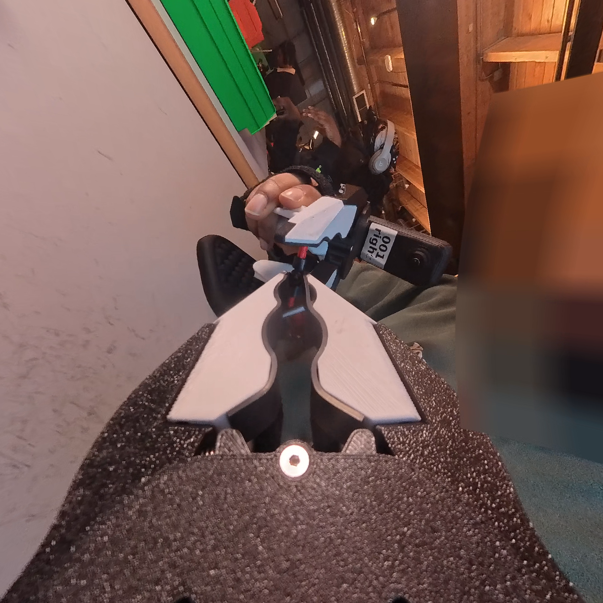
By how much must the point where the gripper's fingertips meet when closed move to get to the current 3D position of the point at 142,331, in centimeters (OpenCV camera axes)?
(-11.3, 3.6, 2.8)

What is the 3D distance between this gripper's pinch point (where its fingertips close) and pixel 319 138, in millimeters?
972

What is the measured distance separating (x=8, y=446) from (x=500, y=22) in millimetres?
4732

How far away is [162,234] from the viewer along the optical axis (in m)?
0.244

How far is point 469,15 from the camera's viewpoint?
107.94 inches

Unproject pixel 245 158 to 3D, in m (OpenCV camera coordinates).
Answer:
(-0.125, -0.318, 0.562)

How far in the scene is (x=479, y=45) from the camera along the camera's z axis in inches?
114.70

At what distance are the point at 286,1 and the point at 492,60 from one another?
12.663 feet

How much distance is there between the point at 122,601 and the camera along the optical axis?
0.036 m

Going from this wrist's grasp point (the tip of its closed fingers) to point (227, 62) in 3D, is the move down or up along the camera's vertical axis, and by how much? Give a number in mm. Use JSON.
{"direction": "up", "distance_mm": 463}

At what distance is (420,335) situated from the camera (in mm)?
314

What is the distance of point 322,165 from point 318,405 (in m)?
1.077

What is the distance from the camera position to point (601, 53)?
194.9 cm

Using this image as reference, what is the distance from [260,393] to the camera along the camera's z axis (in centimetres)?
7.0

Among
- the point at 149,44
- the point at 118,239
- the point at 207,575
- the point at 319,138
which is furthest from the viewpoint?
the point at 319,138

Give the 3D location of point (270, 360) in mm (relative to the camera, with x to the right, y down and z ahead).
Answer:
(-10, 19, 80)

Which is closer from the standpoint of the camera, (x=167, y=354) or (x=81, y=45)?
(x=167, y=354)

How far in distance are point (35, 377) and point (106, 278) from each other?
75 millimetres

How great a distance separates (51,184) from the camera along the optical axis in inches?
6.40

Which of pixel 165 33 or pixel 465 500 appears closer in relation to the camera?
pixel 465 500

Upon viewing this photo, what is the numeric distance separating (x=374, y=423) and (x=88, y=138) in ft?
0.960

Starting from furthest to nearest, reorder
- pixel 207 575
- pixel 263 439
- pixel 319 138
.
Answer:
1. pixel 319 138
2. pixel 263 439
3. pixel 207 575

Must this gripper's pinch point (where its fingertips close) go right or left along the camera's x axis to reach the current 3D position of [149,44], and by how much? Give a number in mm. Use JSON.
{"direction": "left", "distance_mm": 244}

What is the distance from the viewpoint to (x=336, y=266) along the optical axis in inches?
8.30

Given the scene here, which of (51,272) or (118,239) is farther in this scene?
(118,239)

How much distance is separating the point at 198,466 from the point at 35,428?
115 mm

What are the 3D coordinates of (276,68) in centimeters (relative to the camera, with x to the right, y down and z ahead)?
(-30.5, -284.7, 309.3)
